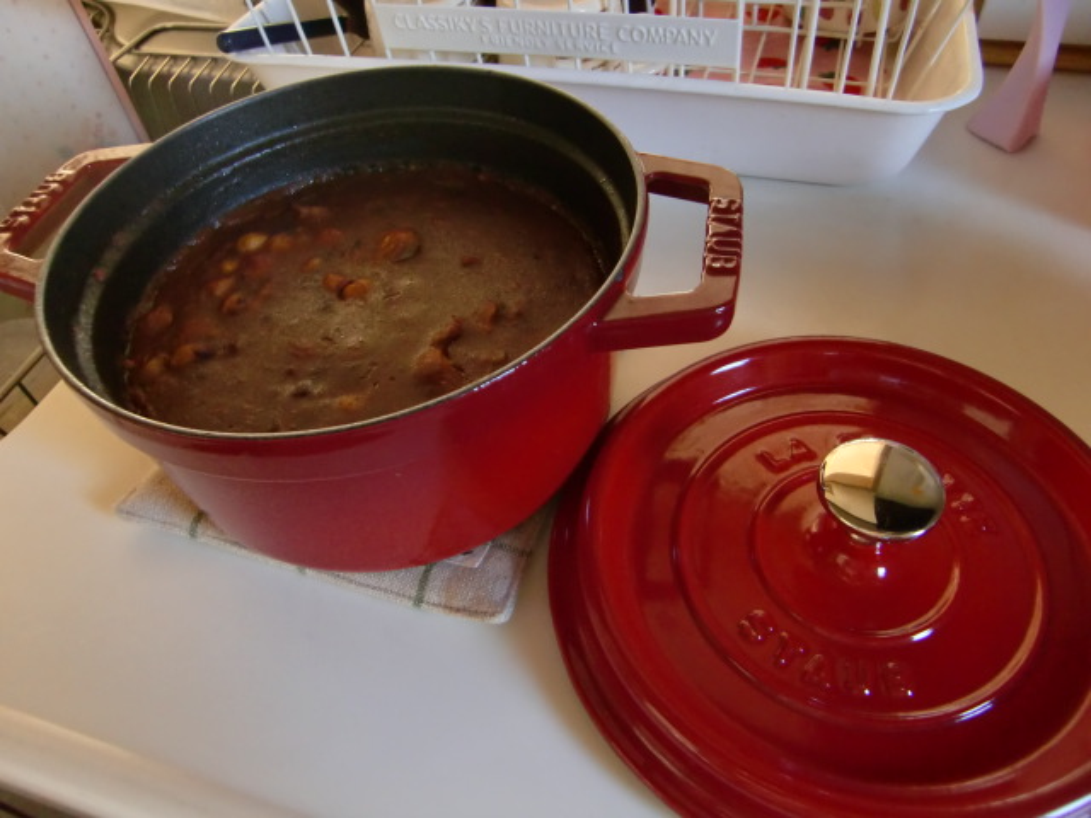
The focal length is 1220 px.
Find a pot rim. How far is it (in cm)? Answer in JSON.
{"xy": [403, 413], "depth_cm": 39.7}
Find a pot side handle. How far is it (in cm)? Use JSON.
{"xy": [715, 266], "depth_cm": 44.1}
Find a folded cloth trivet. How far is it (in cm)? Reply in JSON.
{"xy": [409, 585], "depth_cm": 49.7}
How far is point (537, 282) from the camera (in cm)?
51.6
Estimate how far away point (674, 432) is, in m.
0.517
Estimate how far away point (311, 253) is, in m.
0.541
